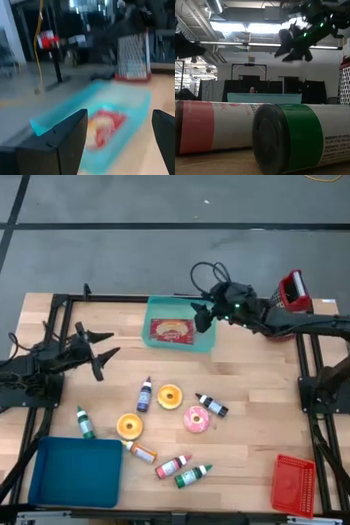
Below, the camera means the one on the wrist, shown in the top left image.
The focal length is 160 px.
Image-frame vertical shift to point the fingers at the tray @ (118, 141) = down
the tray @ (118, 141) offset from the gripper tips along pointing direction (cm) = 15.6
